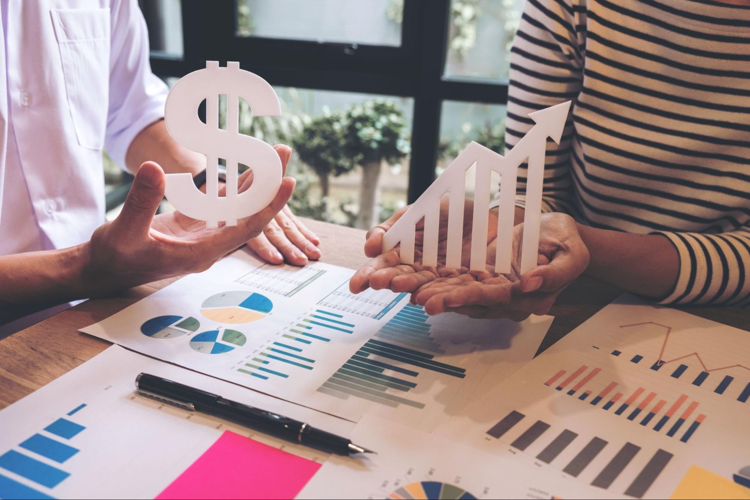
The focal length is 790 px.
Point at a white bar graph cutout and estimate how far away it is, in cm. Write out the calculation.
Position in the image: (481, 201)
Edges: (409, 264), (570, 103)
Size in pixels = √((570 − 409)² + (264 − 103)²) = 228 px
Real size ≈ 14.9 cm
Distance from the camera = focal length × real size / size in pixels = 790 × 14.9 / 228 = 51.6 cm
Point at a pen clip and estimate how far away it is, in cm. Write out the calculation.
Position in the image: (167, 400)
Edges: (136, 390), (194, 409)
Size in pixels = √((194 − 136)² + (409 − 390)²) = 61 px
Real size ≈ 3.4 cm
Distance from the camera = focal length × real size / size in pixels = 790 × 3.4 / 61 = 44.0 cm
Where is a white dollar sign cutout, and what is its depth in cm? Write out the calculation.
Position in the image: (221, 143)
Edges: (215, 60), (227, 224)
Size in pixels = √((227 − 215)² + (224 − 60)²) = 164 px
Real size ≈ 11.1 cm
Distance from the camera = focal length × real size / size in pixels = 790 × 11.1 / 164 = 53.5 cm
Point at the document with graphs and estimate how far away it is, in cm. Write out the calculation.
Position in the image: (325, 340)
Edges: (84, 329), (520, 367)
Size in pixels = √((520 − 84)² + (367 − 329)²) = 438 px
Real size ≈ 27.9 cm
Distance from the camera = focal length × real size / size in pixels = 790 × 27.9 / 438 = 50.3 cm
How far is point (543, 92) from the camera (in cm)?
64.9
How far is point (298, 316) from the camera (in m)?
0.53
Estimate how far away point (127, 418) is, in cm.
42.4
